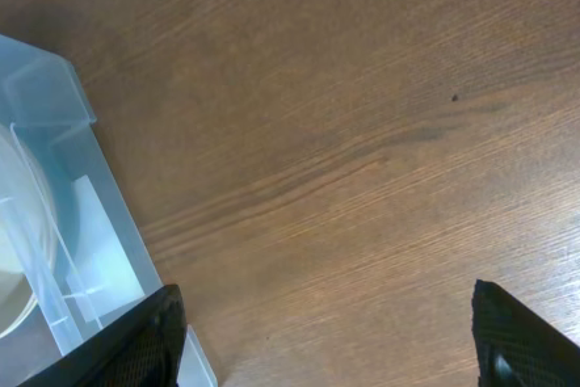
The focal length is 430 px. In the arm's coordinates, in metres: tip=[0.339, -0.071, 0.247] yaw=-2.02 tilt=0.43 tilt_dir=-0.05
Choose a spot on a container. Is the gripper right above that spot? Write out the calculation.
Container: at (3, 81)
Spot straight below the gripper: (375, 183)
Error right in the picture ~ -0.261 m
Error up in the picture ~ 0.077 m
Picture right, in the arm's axes = (cos(yaw), sin(yaw)) = (cos(-2.02), sin(-2.02)) = (-0.434, -0.901)
Picture up, in the arm's axes = (-sin(yaw), cos(yaw)) = (0.901, -0.434)
Move = error right * picture right + error up * picture up = -0.261 * (-0.434, -0.901) + 0.077 * (0.901, -0.434) = (0.183, 0.202) m
Goal = tip + move = (0.339, -0.071) + (0.183, 0.202) = (0.522, 0.131) m
Length of the move = sqrt(0.183**2 + 0.202**2) = 0.273 m
Lined up (within 0.02 m)? 0.273 >= 0.02, so no
